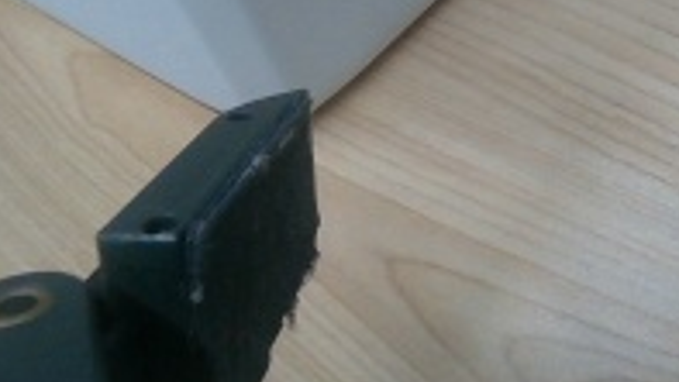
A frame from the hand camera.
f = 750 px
Which is nearest the camera out of pixel (x=177, y=73) and pixel (x=673, y=242)?

Pixel (x=673, y=242)

How far does pixel (x=174, y=342) sit from pixel (x=422, y=187)? In inches, please.

Roughly 3.9 inches

distance camera pixel (x=422, y=187)
In inches, please.

Roughly 6.5 inches

Where along the depth axis is pixel (x=336, y=170), counting from the camera? In inches, please.

Roughly 7.0 inches

Farther one, pixel (x=174, y=342) or pixel (x=246, y=98)?

Pixel (x=246, y=98)

Give me the range from the camera to pixel (x=442, y=221). In inches, please.

Roughly 6.3 inches

I'm wondering how far pixel (x=442, y=221) is from pixel (x=336, y=170). In inches, please.

Roughly 1.2 inches

